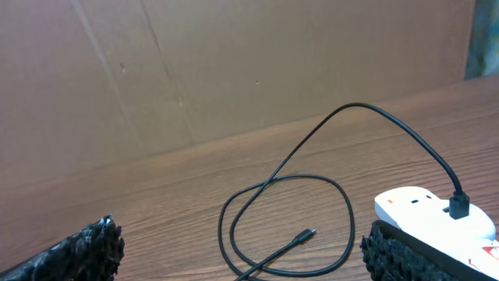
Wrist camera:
Which side would I find the black plug near (460, 200) on relative to my fingers, left or right?
Answer: right
Would the black plug near (460, 200) remain out ahead of the end effector after it moves 5.5 centimeters forward? True or false?
Answer: True
